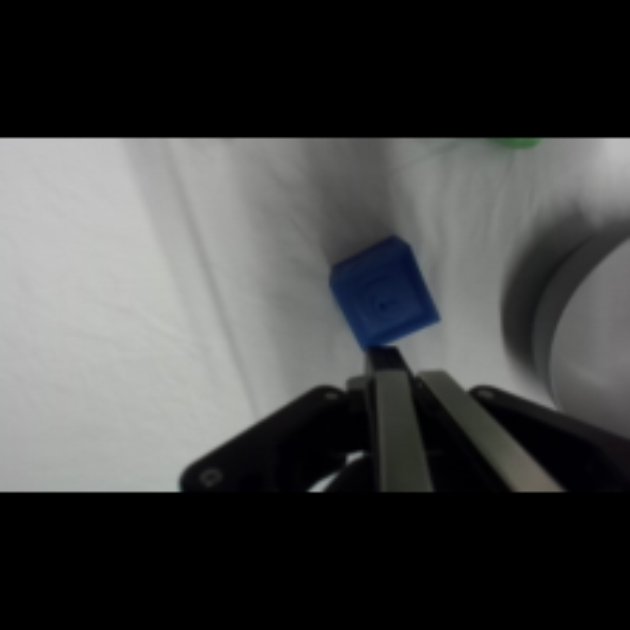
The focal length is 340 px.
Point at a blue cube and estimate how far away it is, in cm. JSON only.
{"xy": [381, 291], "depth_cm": 21.9}
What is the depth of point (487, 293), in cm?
26.6
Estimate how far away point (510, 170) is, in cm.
23.9
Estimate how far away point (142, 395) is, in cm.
30.8
